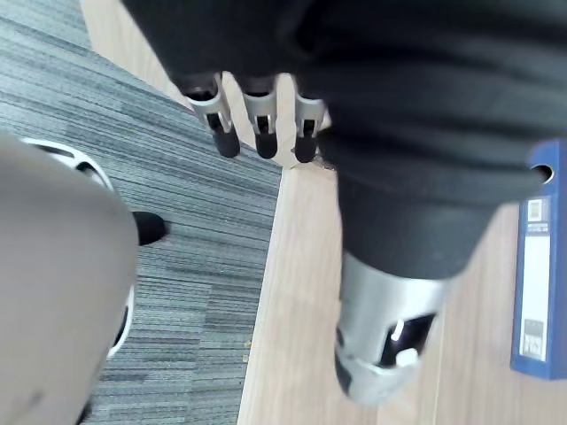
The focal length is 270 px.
Could you estimate how far the blue folder at 535,221 is from the camera? [cm] Answer: 29.9 cm
Could you estimate how far the white label at 532,322 is from the camera? [cm] Answer: 28.3 cm
Could you estimate how far the pale wooden panel at 289,310 is from the camera? [cm] Answer: 59.2 cm
Could you estimate how far the spot at pixel 326,202 is from the camera? [cm] Answer: 64.7 cm
Could you estimate how far the spot at pixel 184,120 is from the camera? [cm] Answer: 57.9 cm
Could you estimate how far the spot at pixel 80,96 is from the camera? [cm] Answer: 49.7 cm
Distance of the spot at pixel 290,198 from the lens? [cm] Answer: 62.1 cm
From the camera, how far is the spot at pixel 500,200? [cm] Answer: 5.8 cm
